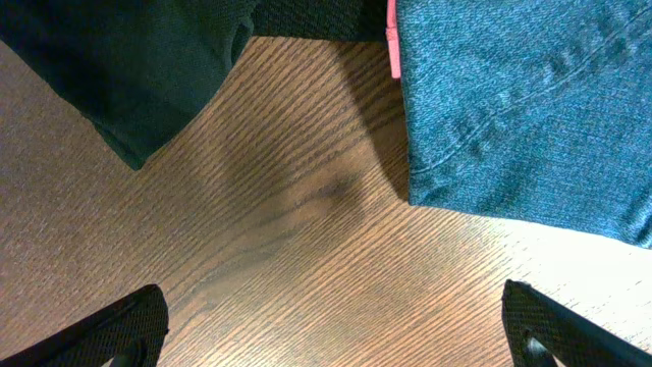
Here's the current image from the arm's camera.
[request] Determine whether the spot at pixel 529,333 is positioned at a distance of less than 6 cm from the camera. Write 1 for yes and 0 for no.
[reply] 0
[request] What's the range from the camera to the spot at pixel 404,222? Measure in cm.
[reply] 15.2 cm.
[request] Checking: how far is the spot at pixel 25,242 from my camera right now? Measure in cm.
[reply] 17.1 cm.
